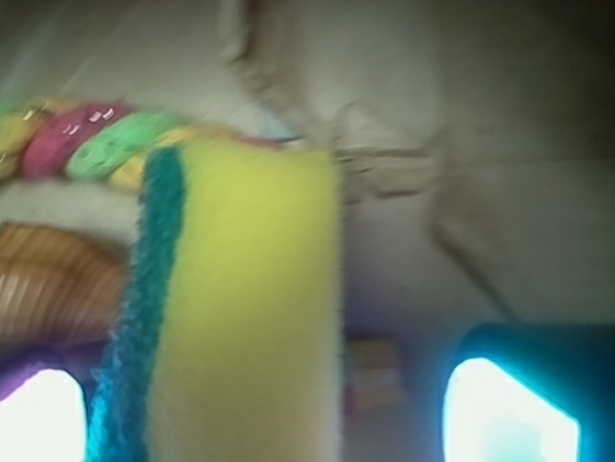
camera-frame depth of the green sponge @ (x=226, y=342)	2.6 in
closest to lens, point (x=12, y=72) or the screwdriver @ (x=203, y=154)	Can't see any screwdriver
